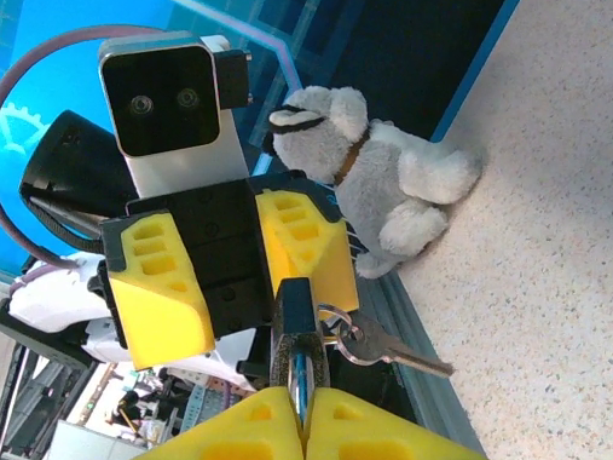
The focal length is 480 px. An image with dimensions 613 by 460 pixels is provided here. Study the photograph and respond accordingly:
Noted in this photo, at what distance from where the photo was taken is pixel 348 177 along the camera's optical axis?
1.753 feet

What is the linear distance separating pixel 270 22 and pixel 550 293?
1.704ft

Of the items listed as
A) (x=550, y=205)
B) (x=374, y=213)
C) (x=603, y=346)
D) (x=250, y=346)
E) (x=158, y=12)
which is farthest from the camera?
(x=158, y=12)

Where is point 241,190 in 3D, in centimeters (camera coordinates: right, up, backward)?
(-2.8, 1.7, -20.6)

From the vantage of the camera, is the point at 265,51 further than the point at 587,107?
Yes

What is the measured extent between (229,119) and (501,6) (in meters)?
0.618

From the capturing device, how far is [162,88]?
18.3 cm

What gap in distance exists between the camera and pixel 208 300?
20.6 cm

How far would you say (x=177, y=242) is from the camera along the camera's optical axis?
0.533 ft

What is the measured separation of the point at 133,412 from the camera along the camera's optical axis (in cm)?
427.1

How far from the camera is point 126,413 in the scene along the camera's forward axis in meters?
4.312

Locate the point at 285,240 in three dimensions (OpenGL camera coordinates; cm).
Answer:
(-0.7, -0.3, -16.0)

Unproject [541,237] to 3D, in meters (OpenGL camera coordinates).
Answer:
(0.183, -0.006, -0.371)

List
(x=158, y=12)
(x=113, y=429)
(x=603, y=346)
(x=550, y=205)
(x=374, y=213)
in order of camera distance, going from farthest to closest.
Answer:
(x=113, y=429) → (x=158, y=12) → (x=374, y=213) → (x=550, y=205) → (x=603, y=346)

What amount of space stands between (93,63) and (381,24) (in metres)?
0.413

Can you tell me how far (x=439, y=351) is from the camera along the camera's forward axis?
440mm

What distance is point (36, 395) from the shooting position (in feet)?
16.305

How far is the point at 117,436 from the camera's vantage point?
173.86 inches

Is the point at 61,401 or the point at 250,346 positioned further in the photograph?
the point at 61,401

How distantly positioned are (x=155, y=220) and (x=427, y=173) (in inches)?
15.16

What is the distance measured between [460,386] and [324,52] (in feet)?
1.611

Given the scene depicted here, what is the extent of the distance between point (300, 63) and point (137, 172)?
0.534 m

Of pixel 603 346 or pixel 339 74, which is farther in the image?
pixel 339 74
